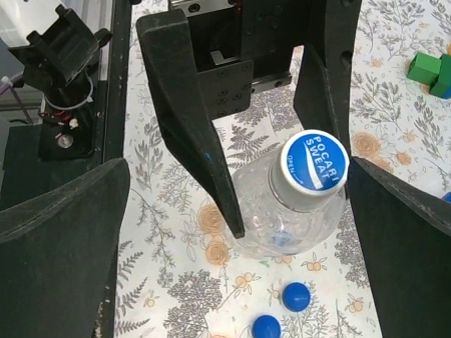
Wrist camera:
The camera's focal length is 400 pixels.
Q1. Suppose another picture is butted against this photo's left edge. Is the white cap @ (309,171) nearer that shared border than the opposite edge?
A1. no

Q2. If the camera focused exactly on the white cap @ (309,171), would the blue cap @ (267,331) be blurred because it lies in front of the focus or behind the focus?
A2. behind the focus

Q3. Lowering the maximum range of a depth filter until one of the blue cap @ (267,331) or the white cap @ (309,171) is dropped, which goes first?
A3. the blue cap

